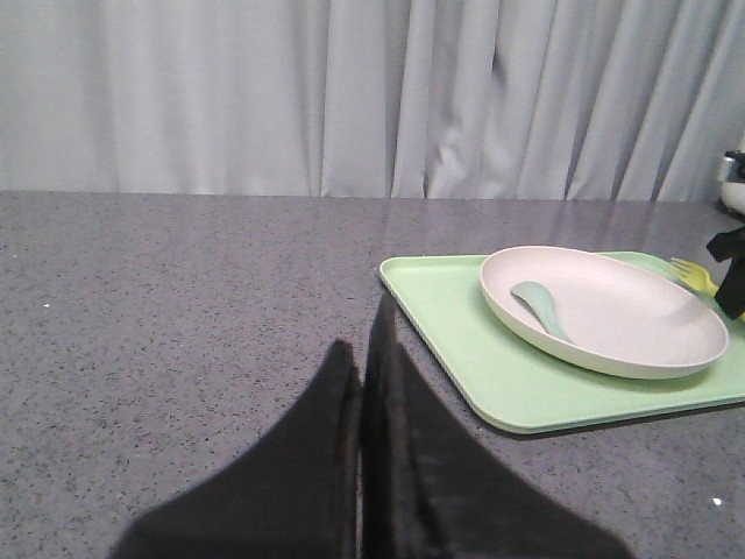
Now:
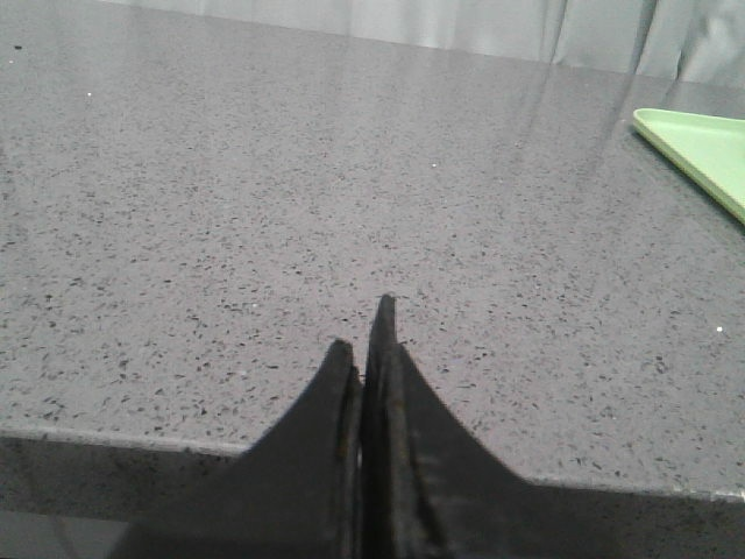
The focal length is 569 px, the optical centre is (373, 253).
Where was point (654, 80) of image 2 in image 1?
[406, 204]
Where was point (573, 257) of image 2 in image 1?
hidden
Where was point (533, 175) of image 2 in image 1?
[291, 366]
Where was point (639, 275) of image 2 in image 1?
hidden
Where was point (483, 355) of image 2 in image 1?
out of view
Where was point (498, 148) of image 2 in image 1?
[262, 335]
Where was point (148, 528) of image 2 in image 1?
on the gripper
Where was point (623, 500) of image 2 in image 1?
out of view
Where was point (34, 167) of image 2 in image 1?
out of view
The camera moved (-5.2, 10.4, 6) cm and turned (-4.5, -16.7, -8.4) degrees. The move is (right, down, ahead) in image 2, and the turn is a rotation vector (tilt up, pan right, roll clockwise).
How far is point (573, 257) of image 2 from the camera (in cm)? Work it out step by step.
Match in image 1: hidden, so can't triangulate
Depth by eye: about 29.4 cm
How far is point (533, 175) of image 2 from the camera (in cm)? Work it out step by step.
Match in image 1: (291, 366)
Lens distortion: small
Without the rotation = (291, 366) rotated by (4.5, 16.7, 8.4) degrees = (445, 319)
Parallax in y = 319 - 175 = 144 px
Pixels from centre = 319 - 253 = 66 px
Depth = (focal length * move down - pixels from centre * move ahead) / parallax = (569 * 10.4 - 66 * 6) / 144 = (5917.6 - 396) / 144 = 5521.6 / 144 = 38.3 cm
